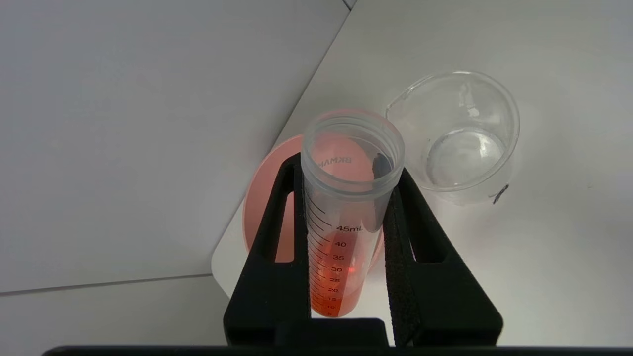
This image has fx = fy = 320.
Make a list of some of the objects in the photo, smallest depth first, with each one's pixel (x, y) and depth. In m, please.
- clear glass beaker: [459, 130]; 0.300 m
- pink bowl: [258, 193]; 0.329 m

